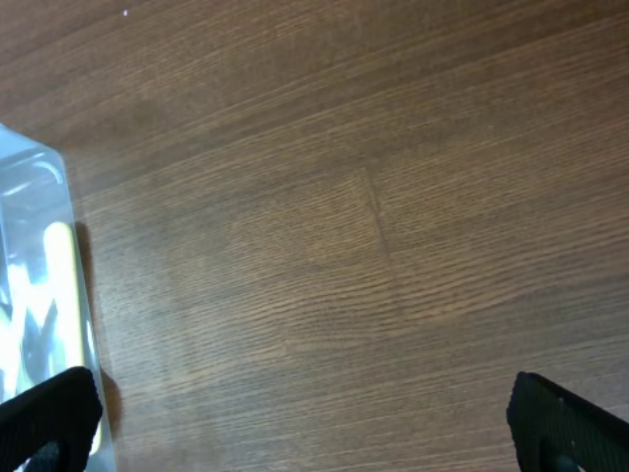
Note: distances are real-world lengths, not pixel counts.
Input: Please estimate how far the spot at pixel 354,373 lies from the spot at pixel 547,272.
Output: It's about 12.3cm.
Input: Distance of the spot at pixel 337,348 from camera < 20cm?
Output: no
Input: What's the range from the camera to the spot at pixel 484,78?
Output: That's 25.8cm.
